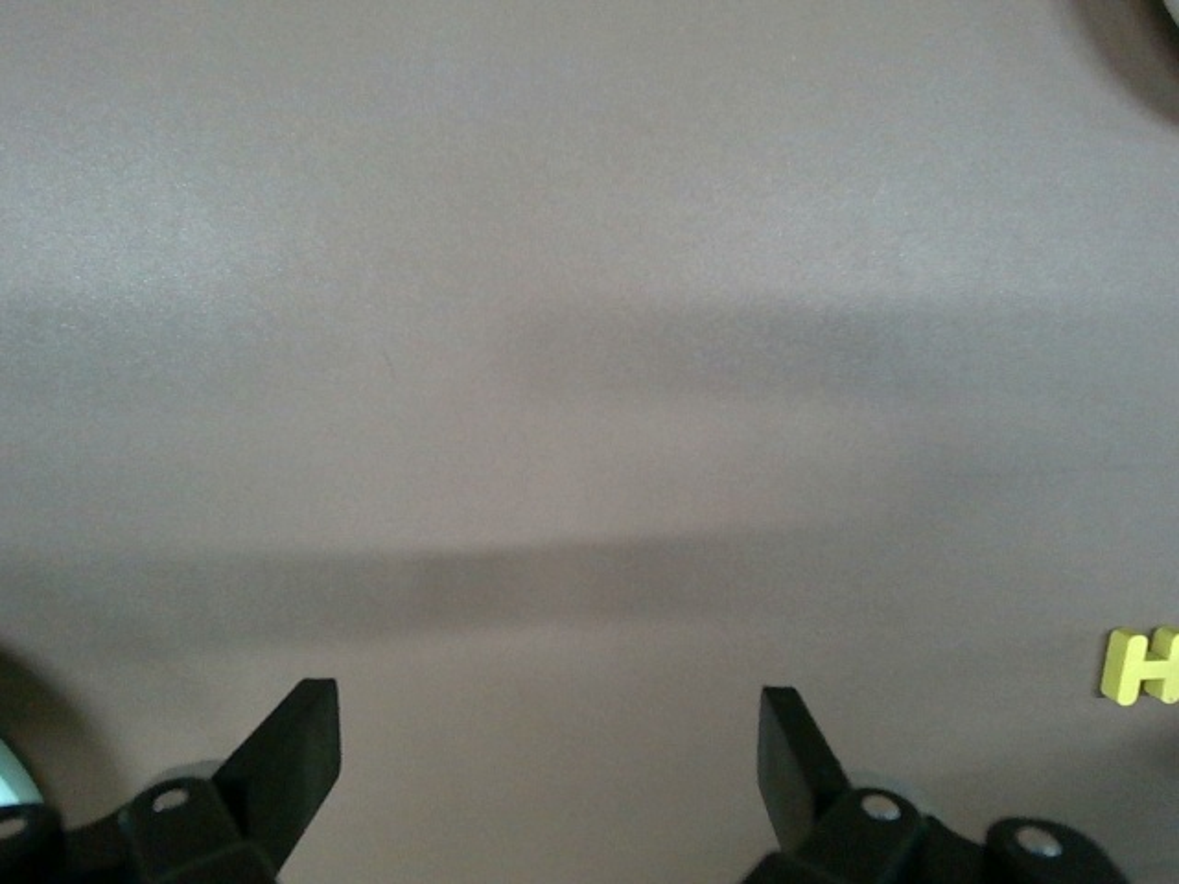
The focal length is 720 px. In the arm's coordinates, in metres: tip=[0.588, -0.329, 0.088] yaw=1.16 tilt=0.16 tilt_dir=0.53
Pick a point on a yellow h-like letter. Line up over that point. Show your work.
Yellow h-like letter: at (1135, 667)
Spot straight below the gripper: (532, 577)
Gap right in the picture ~ 0.244 m
Gap up in the picture ~ -0.054 m
Picture right, in the arm's axes = (cos(yaw), sin(yaw)) = (cos(1.16), sin(1.16)) = (0.399, 0.917)
Picture up, in the arm's axes = (-sin(yaw), cos(yaw)) = (-0.917, 0.399)
Move = gap right * picture right + gap up * picture up = 0.244 * (0.399, 0.917) + (-0.054) * (-0.917, 0.399) = (0.147, 0.202) m
Goal = tip + move = (0.588, -0.329) + (0.147, 0.202) = (0.735, -0.127) m
Distance to move = sqrt(0.147**2 + 0.202**2) = 0.250 m
Lined up before the move (within 0.02 m)? 0.250 >= 0.02, so no
